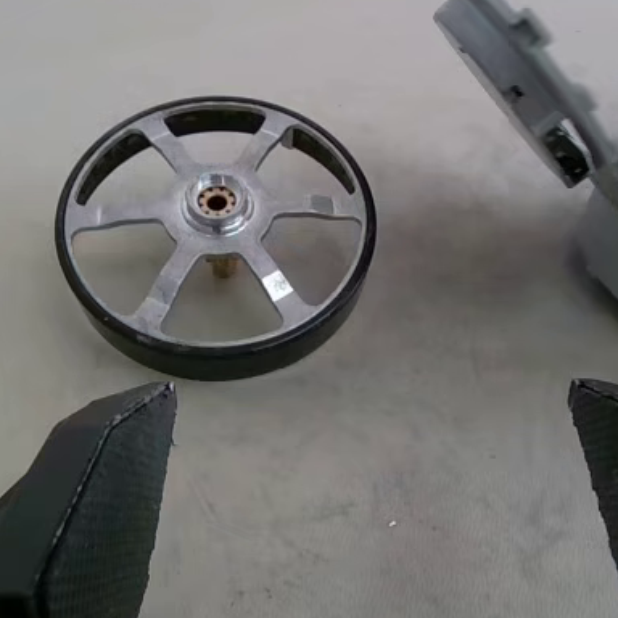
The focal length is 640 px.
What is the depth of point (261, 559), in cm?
13.6
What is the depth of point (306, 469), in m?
0.15
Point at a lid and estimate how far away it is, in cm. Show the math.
Location: (501, 41)
Opposite edges: (501, 107), (556, 65)
Size in pixels = √((556 − 501)² + (107 − 65)²) = 69 px
Real size ≈ 1.6 cm
Distance from the camera = focal length × real size ÷ size in pixels = 640 × 1.6 ÷ 69 = 14.8 cm
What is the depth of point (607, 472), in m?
0.09
